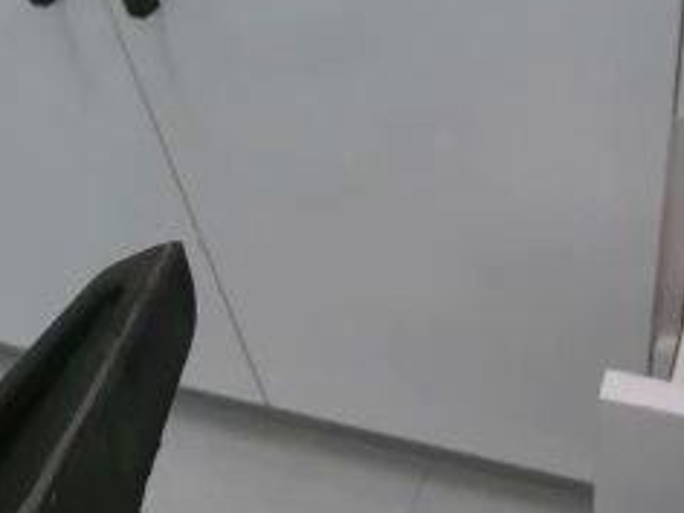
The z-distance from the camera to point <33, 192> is 0.86 metres.
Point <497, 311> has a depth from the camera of 0.73 metres.
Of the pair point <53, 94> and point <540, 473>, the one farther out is point <540, 473>.
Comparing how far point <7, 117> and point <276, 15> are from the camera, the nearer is point <276, 15>.
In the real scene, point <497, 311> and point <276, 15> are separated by 0.27 metres, point to point.
